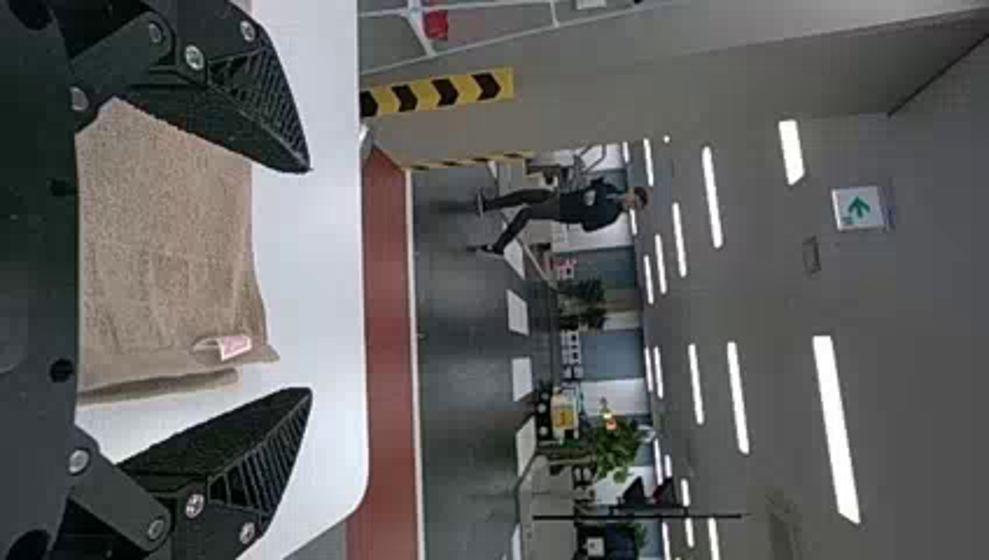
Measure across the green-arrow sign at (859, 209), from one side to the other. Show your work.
Actual span ≈ 21.7 cm
Edges: (857, 188), (862, 228)
Span in the image = √((862 − 857)² + (228 − 188)²) = 40 px
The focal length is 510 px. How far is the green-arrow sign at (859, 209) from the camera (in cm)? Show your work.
Depth = focal length × actual span ÷ span in the image = 510 × 21.7 ÷ 40 = 276.7 cm
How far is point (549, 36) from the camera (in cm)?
215.7
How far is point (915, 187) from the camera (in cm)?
251.7
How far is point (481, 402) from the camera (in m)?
4.740
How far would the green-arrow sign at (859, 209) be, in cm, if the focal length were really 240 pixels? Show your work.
Depth = focal length × actual span ÷ span in the image = 240 × 21.7 ÷ 40 = 130.2 cm
